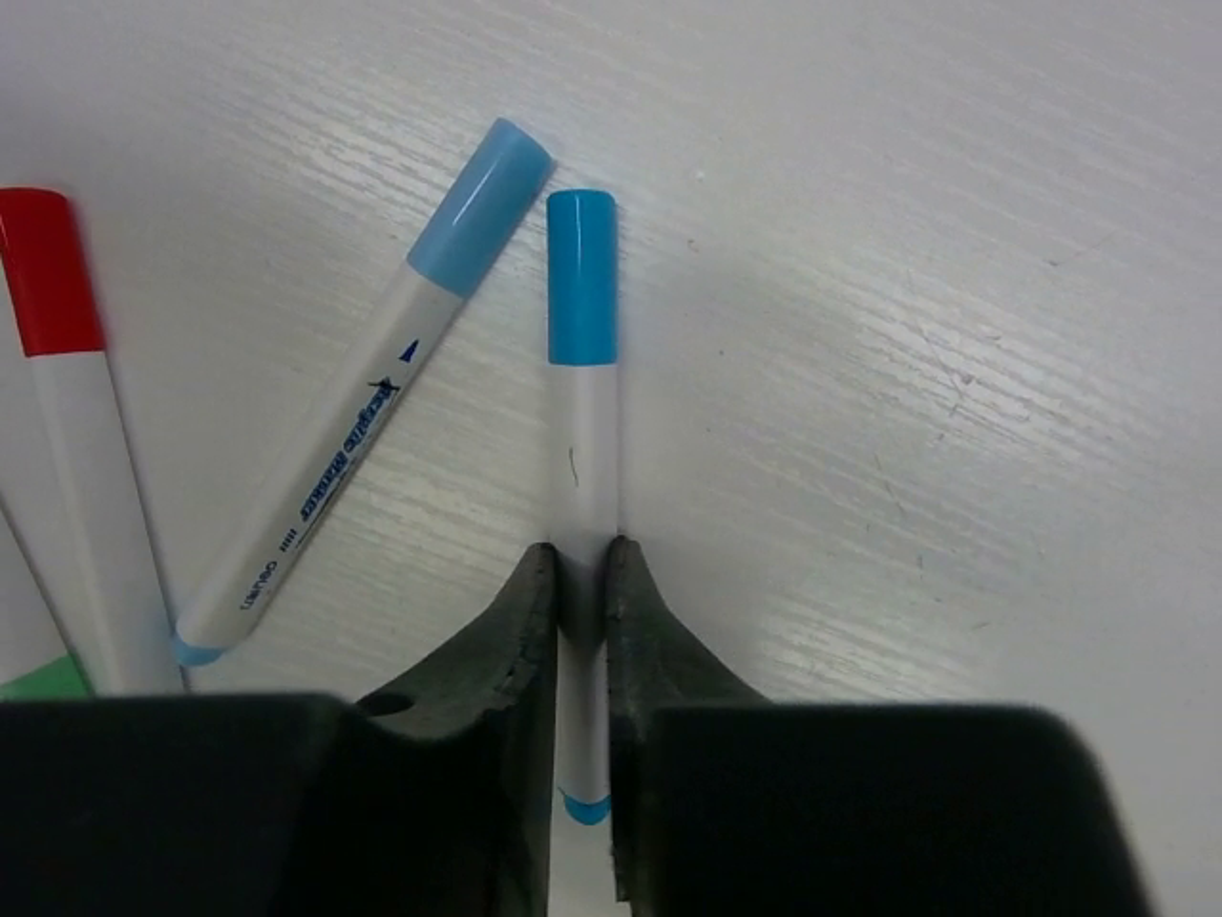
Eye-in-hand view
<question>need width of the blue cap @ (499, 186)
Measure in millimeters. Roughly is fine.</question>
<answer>13 millimeters</answer>
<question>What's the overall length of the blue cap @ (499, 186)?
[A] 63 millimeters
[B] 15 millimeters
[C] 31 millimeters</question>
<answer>C</answer>
